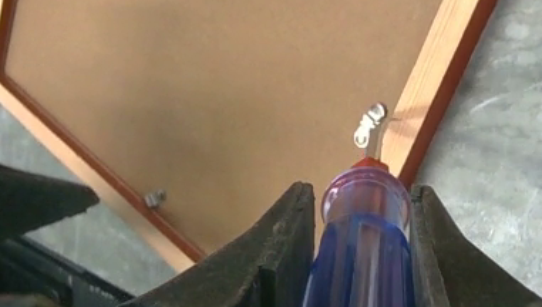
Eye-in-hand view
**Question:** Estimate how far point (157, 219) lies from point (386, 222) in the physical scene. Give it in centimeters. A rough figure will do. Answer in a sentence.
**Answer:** Point (157, 219) lies at a distance from point (386, 222) of about 27 cm.

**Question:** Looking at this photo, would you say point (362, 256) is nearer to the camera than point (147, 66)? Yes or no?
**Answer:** yes

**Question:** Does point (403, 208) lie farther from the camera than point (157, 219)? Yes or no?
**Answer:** no

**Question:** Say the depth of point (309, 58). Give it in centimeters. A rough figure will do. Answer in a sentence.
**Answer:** The image puts point (309, 58) at a depth of 29 cm.

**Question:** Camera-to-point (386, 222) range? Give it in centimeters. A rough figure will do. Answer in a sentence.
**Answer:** In camera coordinates, point (386, 222) has a depth of 13 cm.

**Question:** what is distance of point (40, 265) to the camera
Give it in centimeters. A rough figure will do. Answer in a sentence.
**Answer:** The image puts point (40, 265) at a depth of 50 cm.

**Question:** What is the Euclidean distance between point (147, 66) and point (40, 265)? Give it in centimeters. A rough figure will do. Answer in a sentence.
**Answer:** The 3D distance between point (147, 66) and point (40, 265) comes to 20 cm.

